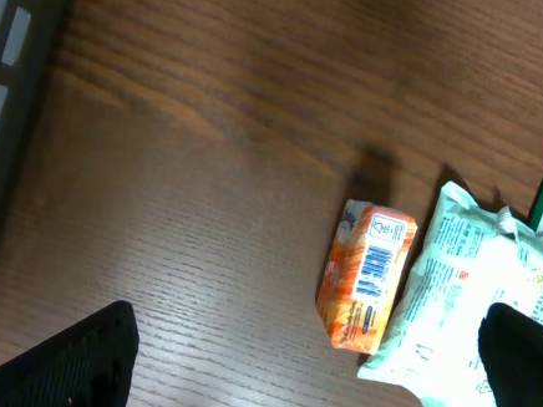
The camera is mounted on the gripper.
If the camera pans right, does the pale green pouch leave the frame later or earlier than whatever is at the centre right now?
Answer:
later
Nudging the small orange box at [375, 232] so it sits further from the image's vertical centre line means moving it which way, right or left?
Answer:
right
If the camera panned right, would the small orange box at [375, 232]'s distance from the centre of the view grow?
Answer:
no
